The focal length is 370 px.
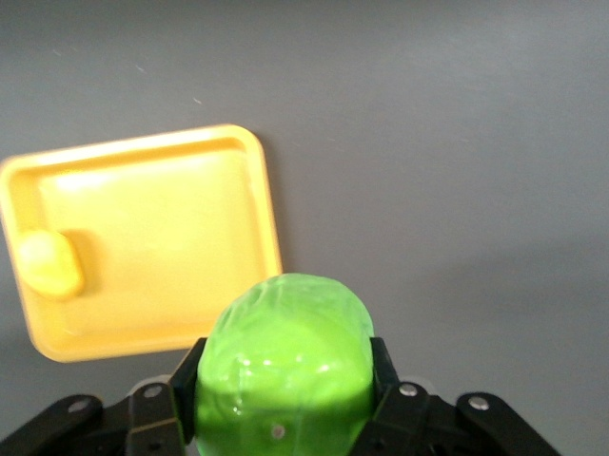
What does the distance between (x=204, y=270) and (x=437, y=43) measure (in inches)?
15.85

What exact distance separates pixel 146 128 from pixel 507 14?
458 mm

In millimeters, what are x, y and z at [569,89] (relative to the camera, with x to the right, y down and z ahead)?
(317, -169, 440)

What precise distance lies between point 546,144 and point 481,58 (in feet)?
0.438

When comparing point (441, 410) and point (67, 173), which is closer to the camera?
point (441, 410)

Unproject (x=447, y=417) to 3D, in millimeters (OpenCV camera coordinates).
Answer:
(41, 55, 107)

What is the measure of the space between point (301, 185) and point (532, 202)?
0.291 meters

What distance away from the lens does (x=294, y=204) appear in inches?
18.36

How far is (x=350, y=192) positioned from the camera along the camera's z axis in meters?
0.463

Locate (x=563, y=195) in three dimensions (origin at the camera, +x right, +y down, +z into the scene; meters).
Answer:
(0.321, -0.043, 0.456)

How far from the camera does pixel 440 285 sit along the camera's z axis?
475 mm

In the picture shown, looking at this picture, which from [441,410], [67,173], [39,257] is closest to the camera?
[441,410]

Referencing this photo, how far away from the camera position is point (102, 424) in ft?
0.353

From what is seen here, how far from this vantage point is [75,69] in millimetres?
452

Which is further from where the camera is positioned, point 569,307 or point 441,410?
point 569,307

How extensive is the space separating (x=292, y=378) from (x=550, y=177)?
18.45 inches

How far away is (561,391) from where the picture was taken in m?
0.489

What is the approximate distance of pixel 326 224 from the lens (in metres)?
0.468

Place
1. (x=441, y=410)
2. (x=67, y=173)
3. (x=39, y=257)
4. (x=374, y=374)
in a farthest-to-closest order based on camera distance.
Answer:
(x=67, y=173), (x=39, y=257), (x=374, y=374), (x=441, y=410)

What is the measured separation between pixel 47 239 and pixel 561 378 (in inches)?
26.77

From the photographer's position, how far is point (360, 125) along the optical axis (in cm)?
45.2

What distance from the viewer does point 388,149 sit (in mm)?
455
